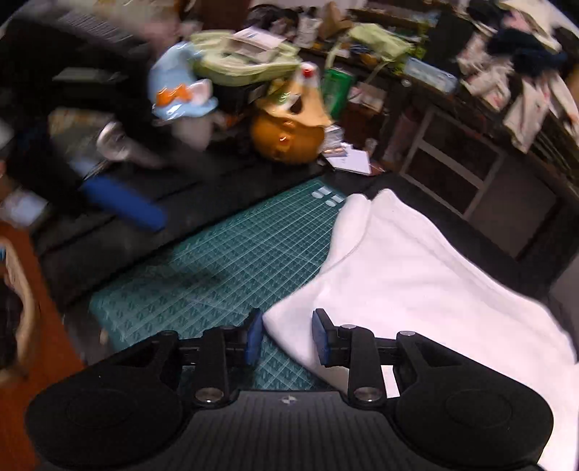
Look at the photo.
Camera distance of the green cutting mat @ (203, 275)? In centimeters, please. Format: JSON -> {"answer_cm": 18.4}
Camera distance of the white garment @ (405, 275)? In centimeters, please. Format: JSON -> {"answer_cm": 22.0}
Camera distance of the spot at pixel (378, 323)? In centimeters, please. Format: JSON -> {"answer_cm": 15.8}
